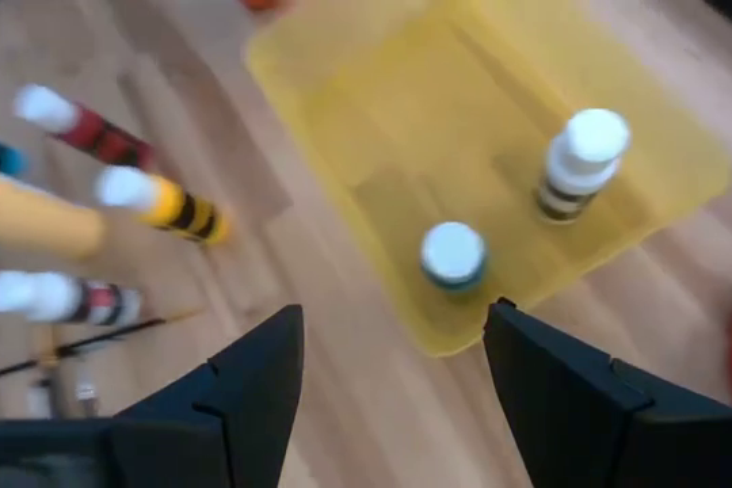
Dragging both straight at the camera, does the white cap at (42, 107) reach it before the white bottle at (587, 149)? Answer: no
To push the white bottle at (587, 149) toward the gripper, which side of it should your hand go on, left or right, as seen from the camera? Answer: right
Does a tool sliding straight from the white bottle at (587, 149) to the white cap at (42, 107) move toward the image's left edge? Answer: yes
Which side of the image centre is crowded by the white cap at (42, 107), left or right? Answer: left
If a ripple spread out evenly in all directions from the camera, which object would it pass second, the white bottle at (587, 149) or the white cap at (42, 107)? Answer: the white cap
